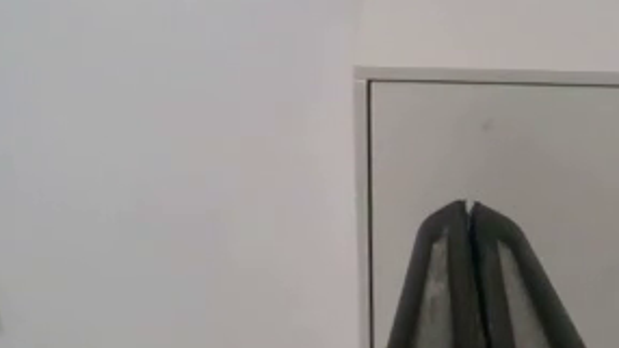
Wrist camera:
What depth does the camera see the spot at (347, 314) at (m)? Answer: about 1.060 m
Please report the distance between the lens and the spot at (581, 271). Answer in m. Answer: about 0.605 m
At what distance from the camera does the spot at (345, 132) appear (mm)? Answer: about 891 mm
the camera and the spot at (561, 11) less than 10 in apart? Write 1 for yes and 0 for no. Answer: 0
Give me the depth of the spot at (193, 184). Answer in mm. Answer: about 957 mm
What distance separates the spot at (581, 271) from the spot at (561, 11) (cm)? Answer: about 22.4 cm
